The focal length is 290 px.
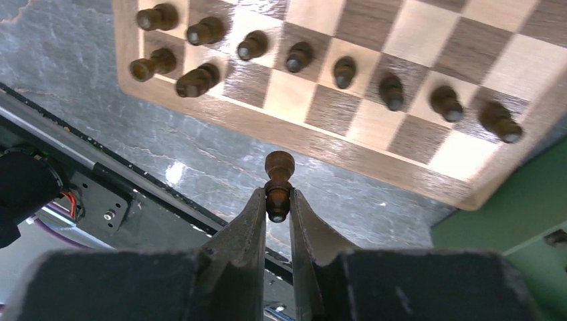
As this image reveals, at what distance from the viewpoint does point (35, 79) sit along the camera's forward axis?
262mm

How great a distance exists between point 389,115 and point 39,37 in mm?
288

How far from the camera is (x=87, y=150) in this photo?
300 millimetres

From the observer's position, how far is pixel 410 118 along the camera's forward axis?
187 millimetres

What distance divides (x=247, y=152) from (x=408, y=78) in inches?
5.61

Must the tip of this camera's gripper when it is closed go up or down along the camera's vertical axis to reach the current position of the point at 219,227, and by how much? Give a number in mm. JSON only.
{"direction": "down", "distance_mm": 56}

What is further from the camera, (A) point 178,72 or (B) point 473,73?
(A) point 178,72

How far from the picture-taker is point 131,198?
316mm

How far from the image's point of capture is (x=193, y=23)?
18.3 centimetres

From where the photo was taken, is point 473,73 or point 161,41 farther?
point 161,41

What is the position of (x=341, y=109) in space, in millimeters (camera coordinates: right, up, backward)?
(40, 35, -193)

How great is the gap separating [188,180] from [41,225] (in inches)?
9.62

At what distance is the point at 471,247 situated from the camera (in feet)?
0.683

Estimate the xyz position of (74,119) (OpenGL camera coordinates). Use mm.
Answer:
(-202, 41, -277)

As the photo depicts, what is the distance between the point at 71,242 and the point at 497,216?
473 millimetres

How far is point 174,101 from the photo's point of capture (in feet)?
0.712

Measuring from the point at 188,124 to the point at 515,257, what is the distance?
1.034ft

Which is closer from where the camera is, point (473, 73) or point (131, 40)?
point (473, 73)

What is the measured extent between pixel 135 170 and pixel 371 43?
254mm

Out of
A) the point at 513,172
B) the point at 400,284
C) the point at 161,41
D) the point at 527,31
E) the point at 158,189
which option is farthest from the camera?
the point at 158,189

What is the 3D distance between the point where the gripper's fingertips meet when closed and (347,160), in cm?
8.3

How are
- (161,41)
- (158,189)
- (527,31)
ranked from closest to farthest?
(527,31) < (161,41) < (158,189)

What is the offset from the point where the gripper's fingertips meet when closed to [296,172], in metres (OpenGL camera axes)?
(0.015, 0.008, -0.107)

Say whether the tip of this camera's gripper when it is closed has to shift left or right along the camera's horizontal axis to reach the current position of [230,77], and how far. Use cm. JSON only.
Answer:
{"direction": "left", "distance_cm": 3.4}

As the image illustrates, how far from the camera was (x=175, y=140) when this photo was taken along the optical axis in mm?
266

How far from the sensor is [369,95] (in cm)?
18.4

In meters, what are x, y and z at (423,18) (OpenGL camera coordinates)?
(0.078, 0.078, -0.157)
